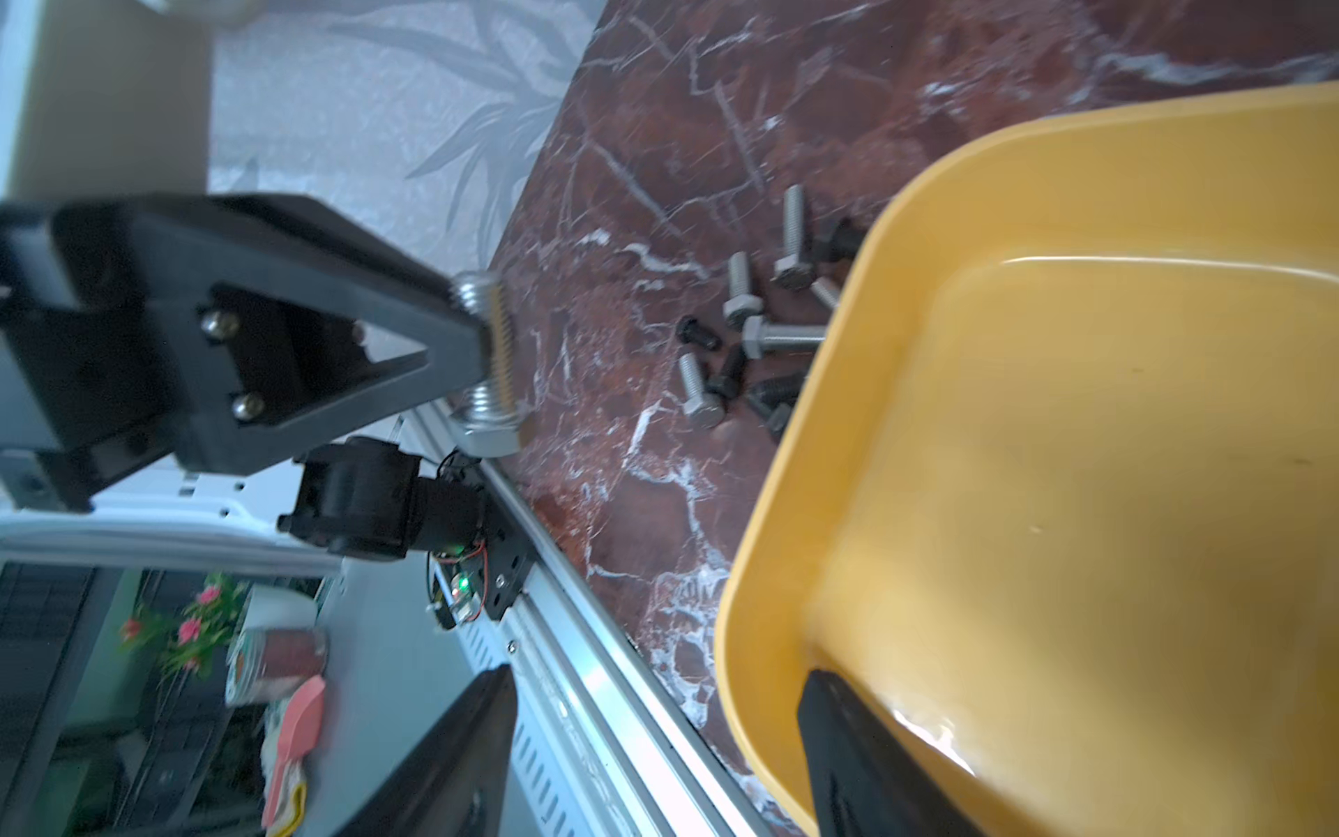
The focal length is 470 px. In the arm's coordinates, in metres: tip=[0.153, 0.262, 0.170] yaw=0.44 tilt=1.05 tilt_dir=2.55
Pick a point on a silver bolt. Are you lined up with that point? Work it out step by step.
Silver bolt: pixel (492, 349)
Where the gripper would land if lowered vertically: (900, 656)
Offset right in the picture ≈ -0.040 m
Offset up in the picture ≈ 0.077 m
Picture right, in the arm's axes = (cos(yaw), sin(yaw)) = (cos(0.44), sin(0.44)) = (0.905, 0.426)
Picture up, in the arm's axes = (-sin(yaw), cos(yaw)) = (-0.426, 0.905)
Move = offset right · picture right + offset up · picture up = -0.040 · (0.905, 0.426) + 0.077 · (-0.426, 0.905) = (-0.069, 0.053) m
New position = tip + move = (0.153, 0.262) + (-0.069, 0.053) = (0.084, 0.315) m
Length of the move = √((-0.069)² + 0.053²) = 0.087 m
Lined up (within 0.02 m)? 0.087 ≥ 0.02, so no
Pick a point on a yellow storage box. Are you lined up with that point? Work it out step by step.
Yellow storage box: pixel (1087, 508)
Where the gripper would land if lowered vertically: (900, 656)
Offset right in the picture ≈ 0.076 m
Offset up in the picture ≈ 0.051 m
Picture right, in the arm's axes = (cos(yaw), sin(yaw)) = (cos(0.44), sin(0.44)) = (0.905, 0.426)
Picture up, in the arm's axes = (-sin(yaw), cos(yaw)) = (-0.426, 0.905)
Move = offset right · picture right + offset up · picture up = 0.076 · (0.905, 0.426) + 0.051 · (-0.426, 0.905) = (0.047, 0.079) m
New position = tip + move = (0.153, 0.262) + (0.047, 0.079) = (0.200, 0.341) m
Length of the move = √(0.047² + 0.079²) = 0.092 m
Lined up (within 0.02 m)? 0.092 ≥ 0.02, so no
